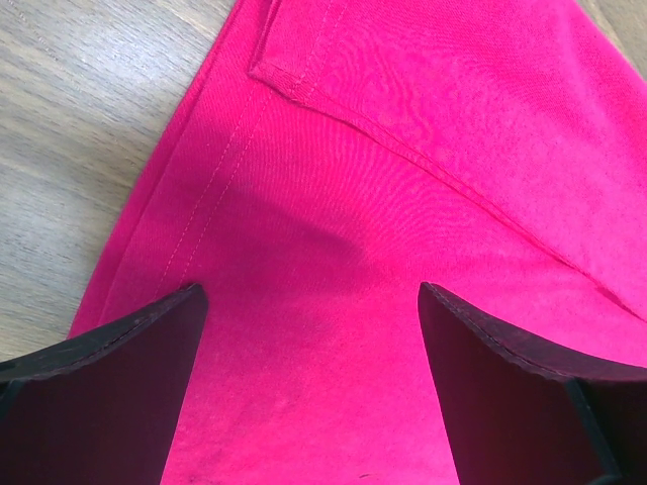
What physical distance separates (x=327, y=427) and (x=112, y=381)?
12.9cm

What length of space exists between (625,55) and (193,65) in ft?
0.667

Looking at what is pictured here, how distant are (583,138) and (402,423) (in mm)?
173

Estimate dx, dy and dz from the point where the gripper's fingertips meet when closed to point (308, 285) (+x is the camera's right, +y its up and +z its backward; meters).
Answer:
(-0.001, 0.001, -0.017)

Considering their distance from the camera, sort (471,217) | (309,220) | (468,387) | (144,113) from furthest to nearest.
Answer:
(471,217) → (309,220) → (144,113) → (468,387)

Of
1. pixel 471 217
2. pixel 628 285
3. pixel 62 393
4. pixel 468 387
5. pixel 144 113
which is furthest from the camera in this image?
pixel 628 285

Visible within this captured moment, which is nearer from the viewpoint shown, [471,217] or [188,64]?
[188,64]

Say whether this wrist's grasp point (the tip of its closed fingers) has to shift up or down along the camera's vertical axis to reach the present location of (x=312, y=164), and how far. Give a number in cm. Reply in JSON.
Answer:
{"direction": "up", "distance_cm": 4.9}

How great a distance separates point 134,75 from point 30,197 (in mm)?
51

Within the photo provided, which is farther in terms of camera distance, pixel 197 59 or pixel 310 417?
pixel 310 417

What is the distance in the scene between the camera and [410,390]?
0.202 metres

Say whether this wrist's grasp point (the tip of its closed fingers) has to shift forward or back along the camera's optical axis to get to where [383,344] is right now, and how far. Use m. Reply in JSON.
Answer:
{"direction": "forward", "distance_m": 0.038}

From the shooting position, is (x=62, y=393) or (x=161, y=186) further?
(x=161, y=186)

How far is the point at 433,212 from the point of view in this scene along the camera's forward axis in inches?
6.98

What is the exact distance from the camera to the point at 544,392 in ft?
0.215

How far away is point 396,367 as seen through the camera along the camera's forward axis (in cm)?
19.4

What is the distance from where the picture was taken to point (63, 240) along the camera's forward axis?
0.131 metres

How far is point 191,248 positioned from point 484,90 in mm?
138

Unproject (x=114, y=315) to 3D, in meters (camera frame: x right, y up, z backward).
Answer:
(-0.077, -0.025, -0.143)

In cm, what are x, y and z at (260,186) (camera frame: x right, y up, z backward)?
(-2.5, 2.3, -14.8)

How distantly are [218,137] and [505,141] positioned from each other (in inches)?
5.04

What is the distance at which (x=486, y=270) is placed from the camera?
0.645 ft

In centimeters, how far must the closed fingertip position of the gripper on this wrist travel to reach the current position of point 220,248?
3.8

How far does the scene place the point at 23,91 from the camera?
0.384ft

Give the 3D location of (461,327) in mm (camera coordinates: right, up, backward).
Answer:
(36, -21, -104)

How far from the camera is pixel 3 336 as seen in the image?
0.133 meters

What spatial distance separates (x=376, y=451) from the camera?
20.6 centimetres
